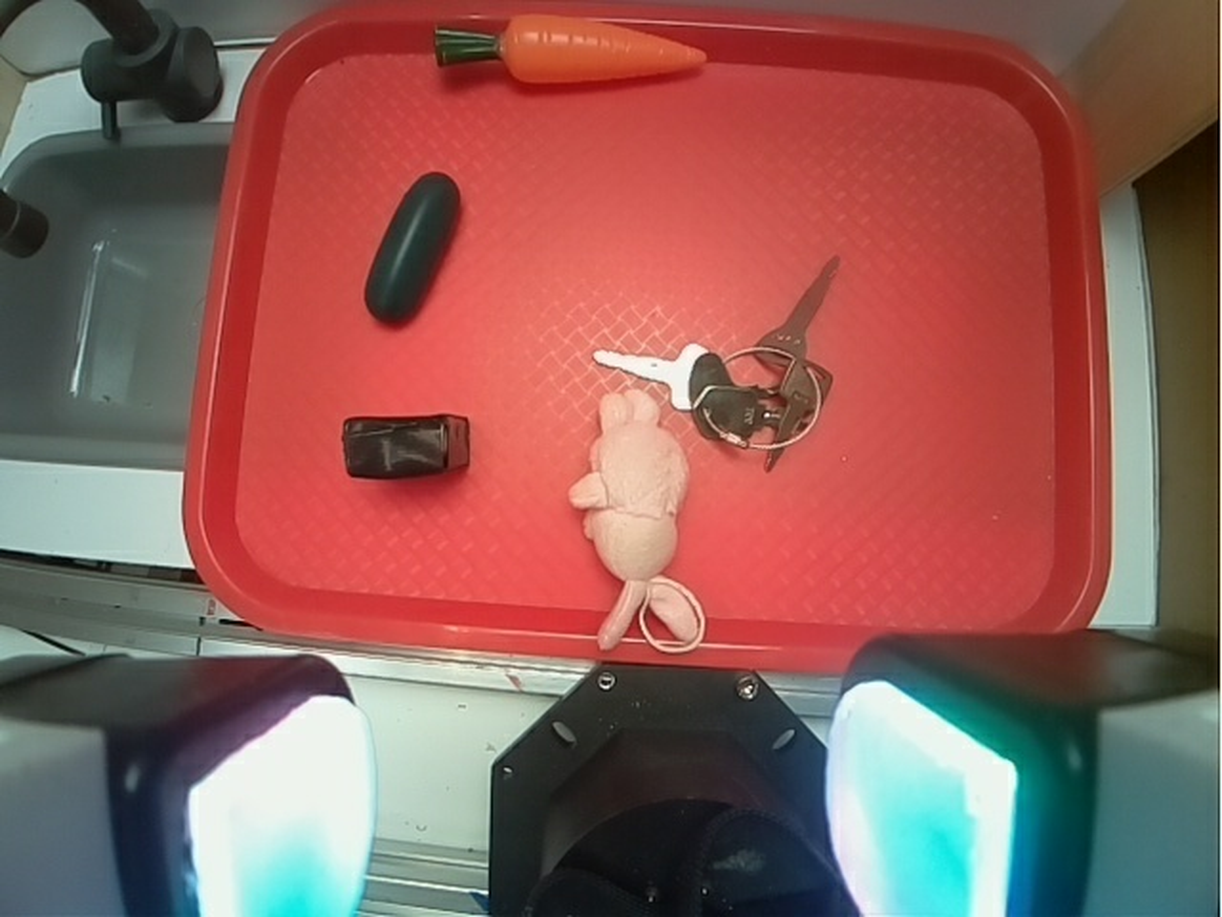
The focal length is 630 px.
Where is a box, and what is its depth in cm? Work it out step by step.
Location: (405, 449)
Endpoints: (405, 418), (406, 479)
Apparent span = √((406 − 405)² + (479 − 418)²) = 61 px
Physical span ≈ 2.6 cm
Depth = focal length × physical span / apparent span = 630 × 2.6 / 61 = 26.9 cm
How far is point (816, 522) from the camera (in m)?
0.29
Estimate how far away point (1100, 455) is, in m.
0.27
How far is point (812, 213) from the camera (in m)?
0.30
